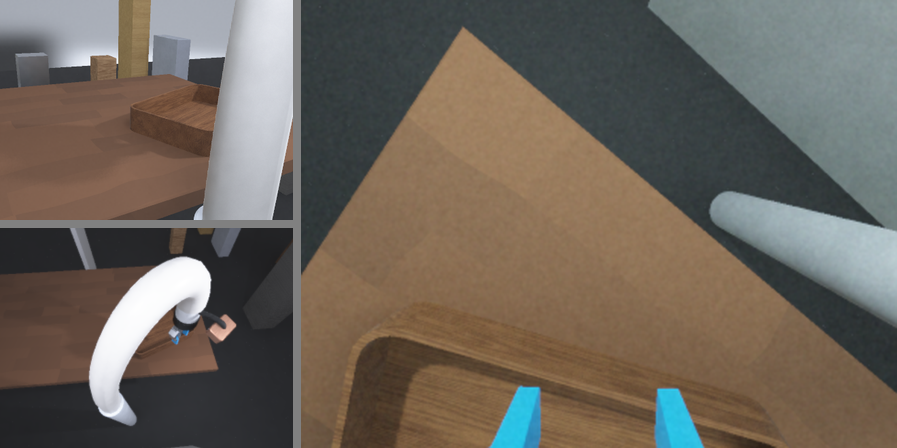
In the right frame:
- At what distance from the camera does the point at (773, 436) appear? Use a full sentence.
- The point at (773, 436) lies at roughly 259mm from the camera.
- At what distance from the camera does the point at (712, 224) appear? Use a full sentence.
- The point at (712, 224) lies at roughly 1083mm from the camera.
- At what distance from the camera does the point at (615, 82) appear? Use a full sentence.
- The point at (615, 82) lies at roughly 1041mm from the camera.
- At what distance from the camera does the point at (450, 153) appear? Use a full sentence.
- The point at (450, 153) lies at roughly 283mm from the camera.
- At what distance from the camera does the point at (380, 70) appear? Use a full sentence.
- The point at (380, 70) lies at roughly 1038mm from the camera.
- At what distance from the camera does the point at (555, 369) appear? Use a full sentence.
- The point at (555, 369) lies at roughly 256mm from the camera.
